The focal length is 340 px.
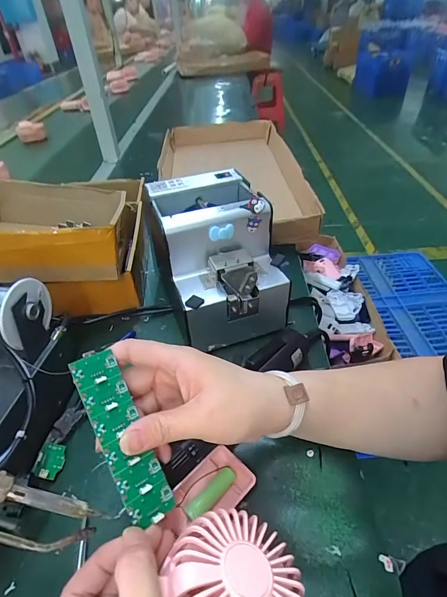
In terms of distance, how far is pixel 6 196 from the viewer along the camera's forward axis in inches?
19.99

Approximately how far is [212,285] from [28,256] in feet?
0.650

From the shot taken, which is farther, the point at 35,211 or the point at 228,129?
the point at 228,129

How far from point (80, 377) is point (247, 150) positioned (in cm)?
94.0

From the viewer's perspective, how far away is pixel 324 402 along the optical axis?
11.02 inches

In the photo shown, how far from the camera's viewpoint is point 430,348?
820mm

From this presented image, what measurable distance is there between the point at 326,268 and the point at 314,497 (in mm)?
751

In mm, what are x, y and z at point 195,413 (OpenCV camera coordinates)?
(-19, 79, 237)

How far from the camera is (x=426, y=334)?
84.8cm

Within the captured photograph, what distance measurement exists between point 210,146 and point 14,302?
32.91 inches

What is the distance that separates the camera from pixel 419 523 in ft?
2.891

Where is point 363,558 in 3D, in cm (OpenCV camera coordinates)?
(10.4, 19.3, 25.5)

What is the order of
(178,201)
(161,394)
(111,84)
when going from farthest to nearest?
(111,84)
(178,201)
(161,394)

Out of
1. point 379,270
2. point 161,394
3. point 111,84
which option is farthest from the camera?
point 111,84

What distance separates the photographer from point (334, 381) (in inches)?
11.88

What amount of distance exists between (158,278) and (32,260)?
0.186 metres

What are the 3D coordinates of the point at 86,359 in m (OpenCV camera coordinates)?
(-0.096, 0.043, 0.241)

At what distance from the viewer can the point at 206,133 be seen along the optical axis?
956mm

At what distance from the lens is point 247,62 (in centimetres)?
200.6

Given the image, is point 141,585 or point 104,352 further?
point 104,352

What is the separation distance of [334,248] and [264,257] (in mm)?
699

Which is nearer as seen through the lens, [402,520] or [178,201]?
[178,201]

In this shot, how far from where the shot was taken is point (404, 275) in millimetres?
1035
